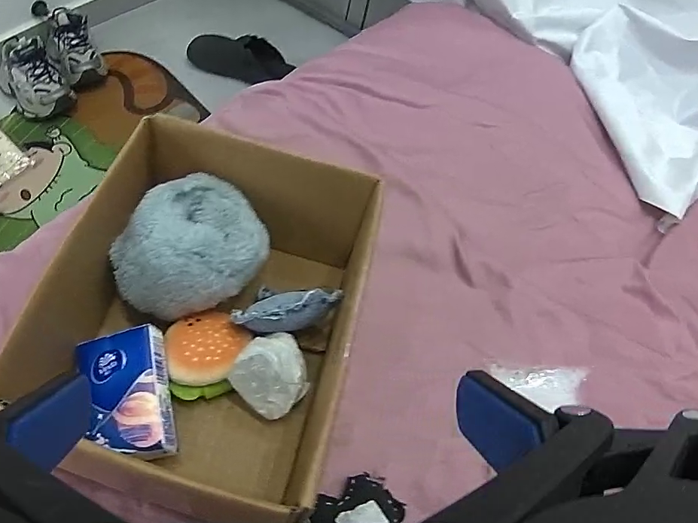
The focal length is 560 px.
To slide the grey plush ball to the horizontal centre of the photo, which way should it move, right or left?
right
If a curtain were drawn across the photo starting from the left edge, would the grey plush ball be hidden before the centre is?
yes
